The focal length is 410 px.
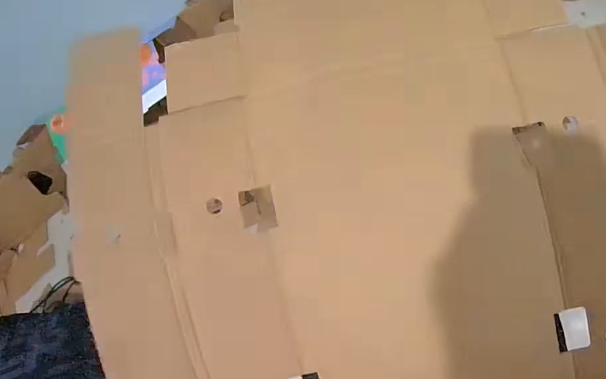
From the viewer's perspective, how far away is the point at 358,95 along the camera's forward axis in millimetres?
385

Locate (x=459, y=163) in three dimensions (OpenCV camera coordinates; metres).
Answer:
(0.137, -0.026, 0.349)

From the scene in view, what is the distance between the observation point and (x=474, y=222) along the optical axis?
34.1 cm

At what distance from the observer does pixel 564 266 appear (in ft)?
0.996

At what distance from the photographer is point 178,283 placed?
348mm

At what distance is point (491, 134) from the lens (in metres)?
0.342

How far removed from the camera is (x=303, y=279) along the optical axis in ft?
1.196

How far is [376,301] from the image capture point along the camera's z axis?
0.350m

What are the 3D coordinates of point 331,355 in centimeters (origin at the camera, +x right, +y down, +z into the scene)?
(2.2, 14.9, 34.9)

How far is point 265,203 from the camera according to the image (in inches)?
14.77

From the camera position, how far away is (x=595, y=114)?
0.295m
